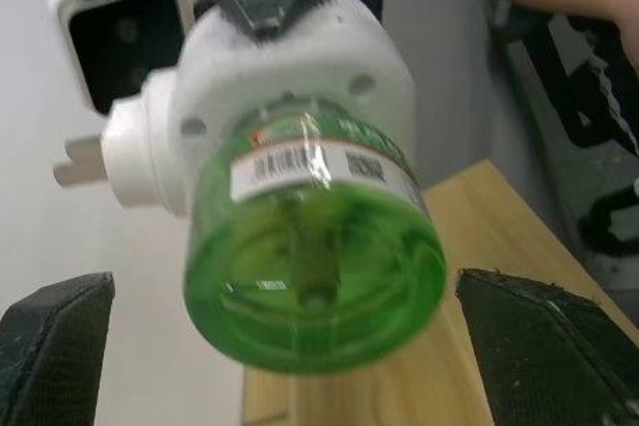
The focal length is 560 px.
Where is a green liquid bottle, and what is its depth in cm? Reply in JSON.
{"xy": [315, 267], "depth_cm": 9.7}
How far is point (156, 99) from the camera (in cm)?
12.9
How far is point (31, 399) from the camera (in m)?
0.07
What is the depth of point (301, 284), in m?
0.10
